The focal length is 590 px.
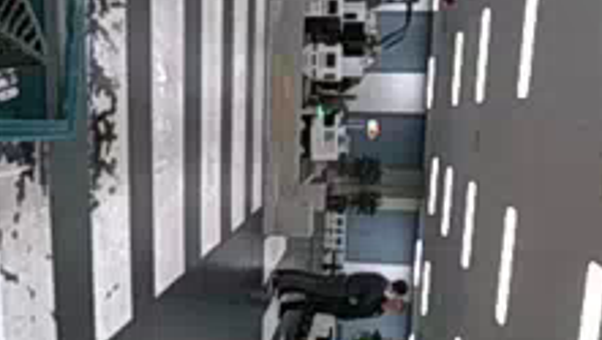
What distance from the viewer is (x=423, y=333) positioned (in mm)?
11718

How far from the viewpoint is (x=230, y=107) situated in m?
4.778

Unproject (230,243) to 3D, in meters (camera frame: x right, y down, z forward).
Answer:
(-0.605, 0.626, 4.948)

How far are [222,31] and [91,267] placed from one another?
2.508 m

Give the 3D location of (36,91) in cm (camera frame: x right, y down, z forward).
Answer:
(-18.9, -5.7, 41.7)

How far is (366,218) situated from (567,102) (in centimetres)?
903.9

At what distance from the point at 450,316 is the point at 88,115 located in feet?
25.467

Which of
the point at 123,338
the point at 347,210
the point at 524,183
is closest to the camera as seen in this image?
the point at 123,338

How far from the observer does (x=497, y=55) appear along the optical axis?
7.607m

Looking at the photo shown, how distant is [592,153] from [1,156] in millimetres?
3862

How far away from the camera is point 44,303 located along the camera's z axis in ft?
6.687

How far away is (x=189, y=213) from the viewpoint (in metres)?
3.791

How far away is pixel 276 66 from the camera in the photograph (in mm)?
6836

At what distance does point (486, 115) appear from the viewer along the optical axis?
26.031ft

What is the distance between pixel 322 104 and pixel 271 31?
3122 millimetres

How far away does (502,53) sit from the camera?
23.899 ft

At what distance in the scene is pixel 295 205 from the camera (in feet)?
22.634

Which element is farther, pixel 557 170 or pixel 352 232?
pixel 352 232

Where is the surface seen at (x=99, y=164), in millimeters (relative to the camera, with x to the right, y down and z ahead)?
(-855, -23, 2463)

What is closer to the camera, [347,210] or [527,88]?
[527,88]

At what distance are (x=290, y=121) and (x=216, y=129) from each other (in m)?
2.952

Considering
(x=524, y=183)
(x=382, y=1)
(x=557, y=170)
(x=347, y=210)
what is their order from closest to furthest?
(x=557, y=170) < (x=524, y=183) < (x=382, y=1) < (x=347, y=210)

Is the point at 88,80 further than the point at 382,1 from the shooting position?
No
